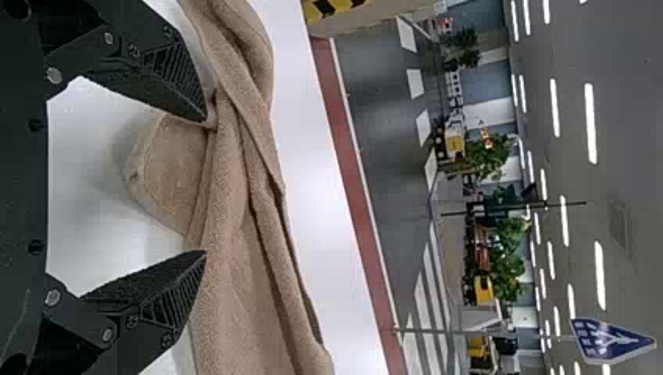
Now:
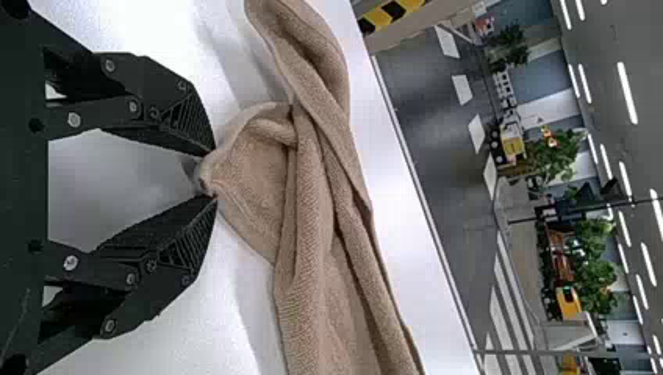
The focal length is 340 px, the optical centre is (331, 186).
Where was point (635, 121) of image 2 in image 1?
[558, 133]
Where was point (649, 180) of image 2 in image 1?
[562, 187]
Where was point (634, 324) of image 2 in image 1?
[533, 310]
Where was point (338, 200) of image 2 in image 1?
[252, 182]
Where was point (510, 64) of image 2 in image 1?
[462, 66]
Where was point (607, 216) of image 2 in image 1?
[525, 216]
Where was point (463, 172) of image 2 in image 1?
[406, 164]
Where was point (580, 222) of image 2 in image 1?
[503, 219]
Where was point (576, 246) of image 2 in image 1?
[496, 240]
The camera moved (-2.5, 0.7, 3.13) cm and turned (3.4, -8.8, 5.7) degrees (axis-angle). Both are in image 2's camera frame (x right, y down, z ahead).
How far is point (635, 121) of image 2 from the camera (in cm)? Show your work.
Same point in image 1: (558, 133)
Lens distortion: small
Without the rotation = (558, 133) rotated by (-3.4, 8.8, -5.7) degrees = (633, 121)
Shift in x = 633 - 635 = -2 px, too small to triangulate
Depth by eye: about 658.6 cm
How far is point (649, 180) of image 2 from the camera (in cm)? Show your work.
Same point in image 1: (562, 187)
Lens distortion: small
Without the rotation = (562, 187) rotated by (-3.4, 8.8, -5.7) degrees = (648, 180)
Shift in x = 648 - 649 = -1 px, too small to triangulate
Depth by eye: about 679.7 cm
